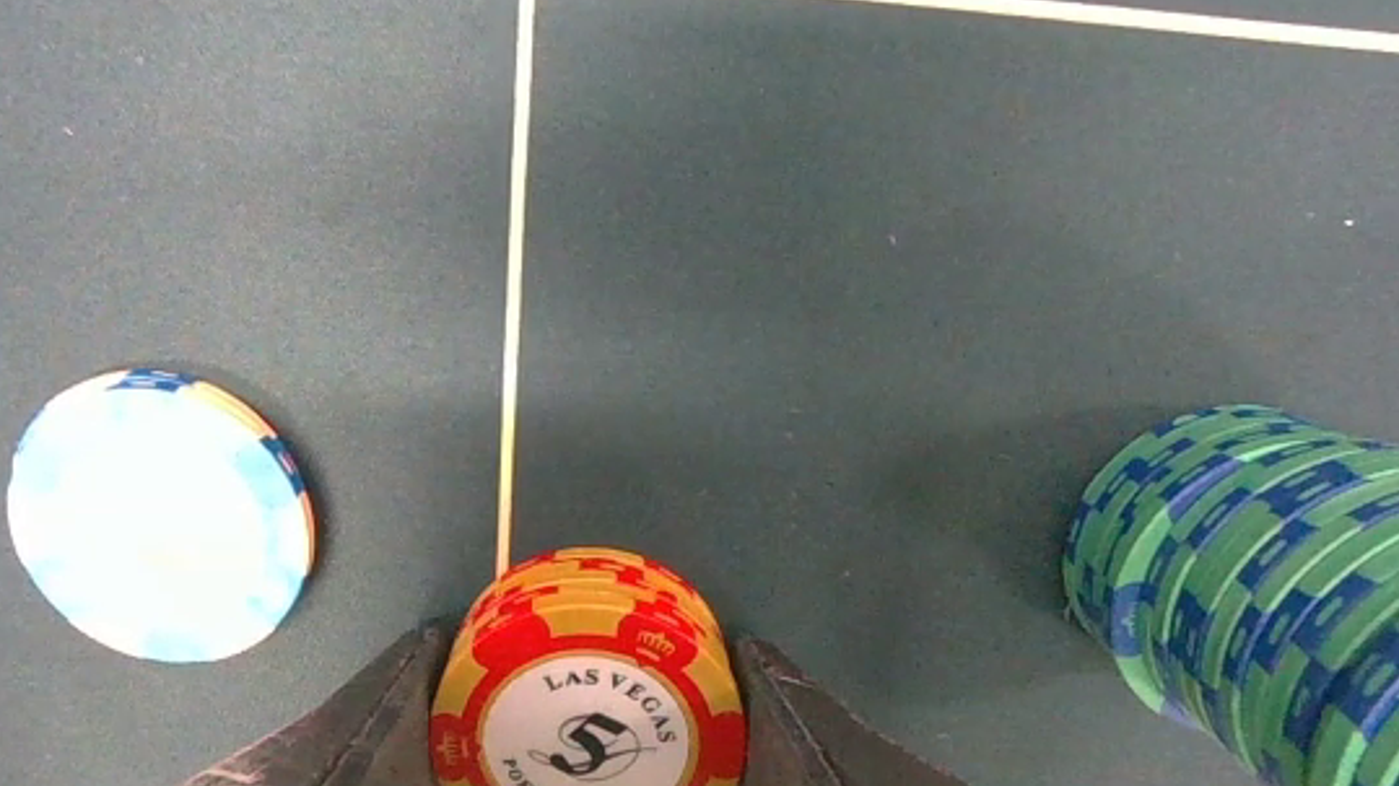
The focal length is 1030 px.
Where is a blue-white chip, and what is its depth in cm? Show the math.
Position in the image: (162, 527)
Endpoints: (17, 451), (300, 593)
Span in pixels = sqrt((300 - 17)^2 + (593 - 451)^2) = 317 px
Actual span: about 4.1 cm
Distance = focal length * actual span / span in pixels = 1030 * 4.1 / 317 = 13.3 cm
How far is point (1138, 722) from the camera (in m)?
0.153
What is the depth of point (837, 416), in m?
0.135
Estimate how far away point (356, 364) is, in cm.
13.3
